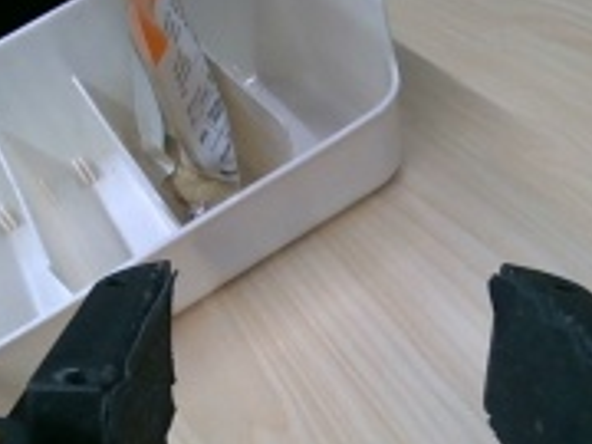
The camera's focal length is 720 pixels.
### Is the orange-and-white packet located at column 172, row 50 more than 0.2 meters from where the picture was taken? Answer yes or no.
yes

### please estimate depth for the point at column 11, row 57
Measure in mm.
346 millimeters

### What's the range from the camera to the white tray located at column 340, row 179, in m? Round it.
0.31 meters

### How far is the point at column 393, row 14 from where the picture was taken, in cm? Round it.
44 centimeters

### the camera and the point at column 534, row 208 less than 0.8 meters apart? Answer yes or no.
yes

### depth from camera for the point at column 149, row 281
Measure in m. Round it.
0.09 meters

